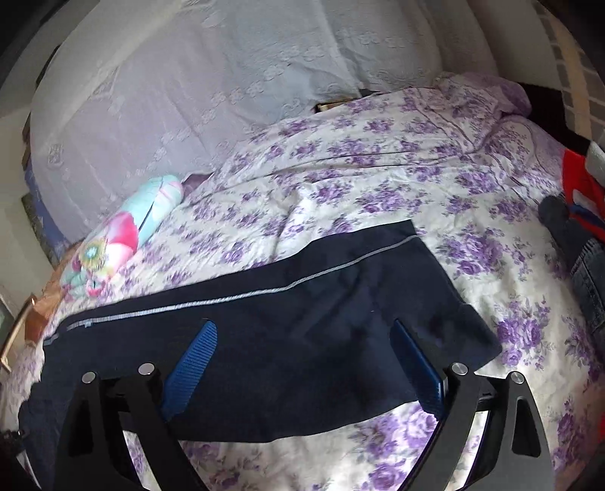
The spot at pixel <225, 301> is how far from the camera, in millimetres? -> Maybe 228 millimetres.
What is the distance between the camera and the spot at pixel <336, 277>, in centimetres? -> Close to 20.2 centimetres.
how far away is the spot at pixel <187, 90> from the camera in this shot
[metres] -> Maybe 0.474 metres.
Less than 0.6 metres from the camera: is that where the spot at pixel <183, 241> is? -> yes
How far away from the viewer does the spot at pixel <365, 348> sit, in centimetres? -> Somewhere near 14.6 centimetres.
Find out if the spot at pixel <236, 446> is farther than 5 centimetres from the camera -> yes
